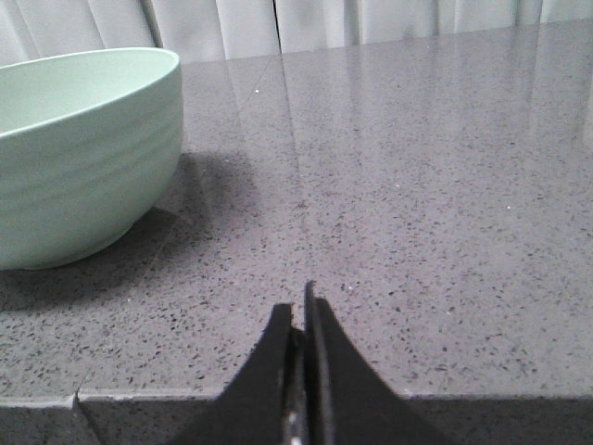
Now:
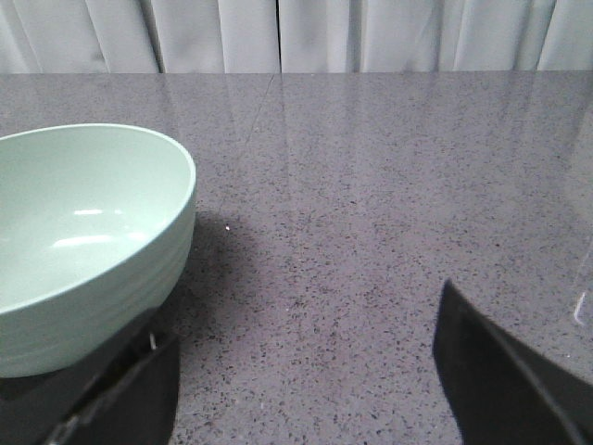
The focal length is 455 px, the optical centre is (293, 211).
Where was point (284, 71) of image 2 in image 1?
[284, 51]
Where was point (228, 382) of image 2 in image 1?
[226, 269]
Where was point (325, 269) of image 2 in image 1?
[329, 179]
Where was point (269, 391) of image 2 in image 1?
[270, 272]
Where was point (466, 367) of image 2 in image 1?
on the gripper
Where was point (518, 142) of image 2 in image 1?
[526, 71]
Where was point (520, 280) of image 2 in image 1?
[539, 166]
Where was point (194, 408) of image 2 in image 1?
[189, 292]
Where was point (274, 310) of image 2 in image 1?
[275, 213]
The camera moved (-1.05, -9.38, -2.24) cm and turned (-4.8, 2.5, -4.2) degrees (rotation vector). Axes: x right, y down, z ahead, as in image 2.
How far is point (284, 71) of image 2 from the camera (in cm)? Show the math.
Same point in image 1: (284, 51)
Lens distortion: small
Corrected for the turn = (284, 51) rotated by (4.8, -2.5, 4.2) degrees = (277, 6)
Parallax in y = 6 - 71 = -65 px
Pixels from centre = 6 - 211 = -205 px
Depth = (focal length * move down - pixels from centre * move ahead) / parallax = (455 * (-9.38) - (-205) * (-2.24)) / (-65) = (-4267.9 - 459.2) / (-65) = -4727.1 / (-65) = 72.7 cm
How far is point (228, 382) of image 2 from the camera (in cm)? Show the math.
Same point in image 1: (226, 269)
Lens distortion: small
Corrected for the turn = (226, 269) rotated by (4.8, -2.5, 4.2) degrees = (203, 225)
Parallax in y = 225 - 382 = -157 px
Pixels from centre = 225 - 211 = 14 px
Depth = (focal length * move down - pixels from centre * move ahead) / parallax = (455 * (-9.38) - 14 * (-2.24)) / (-157) = (-4267.9 - (-31.36)) / (-157) = -4236.54 / (-157) = 27.0 cm
